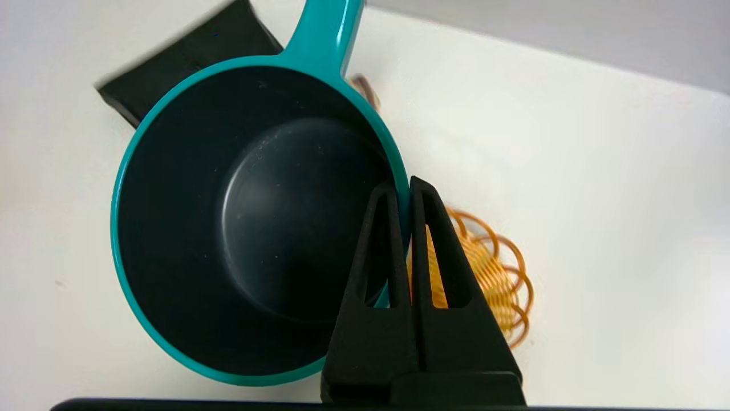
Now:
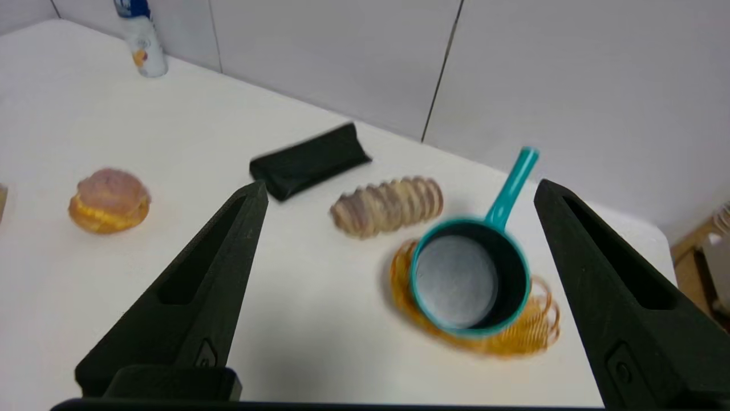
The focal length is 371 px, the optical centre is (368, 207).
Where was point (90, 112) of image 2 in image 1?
out of view
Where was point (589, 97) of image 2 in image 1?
out of view
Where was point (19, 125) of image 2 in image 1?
out of view
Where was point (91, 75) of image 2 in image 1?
out of view
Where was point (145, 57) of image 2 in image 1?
out of view
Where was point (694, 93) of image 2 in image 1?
out of view
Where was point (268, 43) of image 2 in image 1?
out of view
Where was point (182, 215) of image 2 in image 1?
[26, 185]
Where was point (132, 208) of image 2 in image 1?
out of view
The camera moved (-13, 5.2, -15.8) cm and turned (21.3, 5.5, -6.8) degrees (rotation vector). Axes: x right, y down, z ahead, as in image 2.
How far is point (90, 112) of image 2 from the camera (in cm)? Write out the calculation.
Same point in image 1: out of view, so can't triangulate
Estimated depth ≈ 58.5 cm
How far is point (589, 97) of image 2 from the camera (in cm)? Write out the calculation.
Same point in image 1: out of view, so can't triangulate
Estimated depth ≈ 47.6 cm
